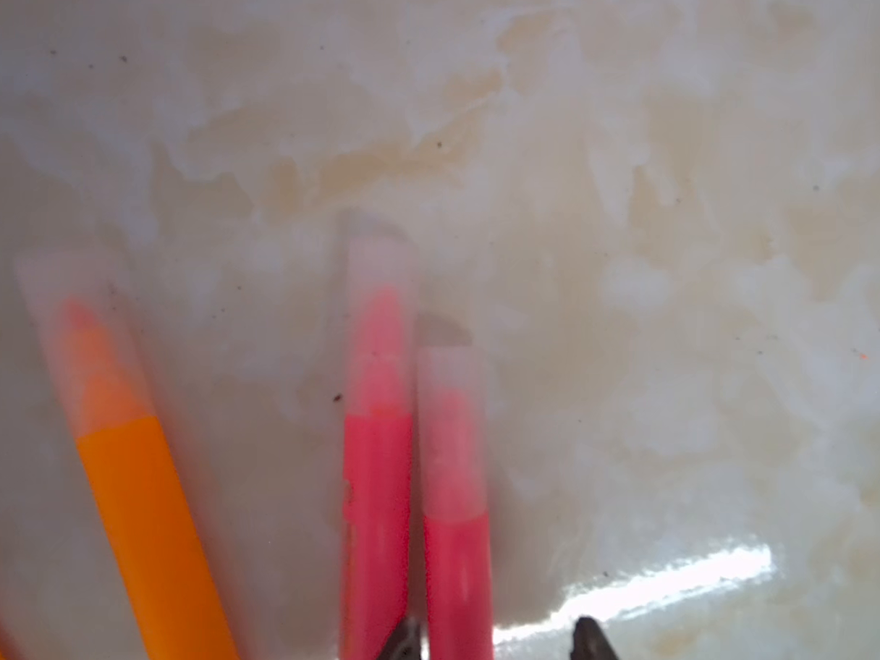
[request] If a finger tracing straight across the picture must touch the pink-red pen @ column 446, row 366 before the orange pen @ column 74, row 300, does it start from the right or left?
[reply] right
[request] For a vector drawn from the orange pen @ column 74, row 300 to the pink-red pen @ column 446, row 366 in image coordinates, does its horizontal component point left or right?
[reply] right
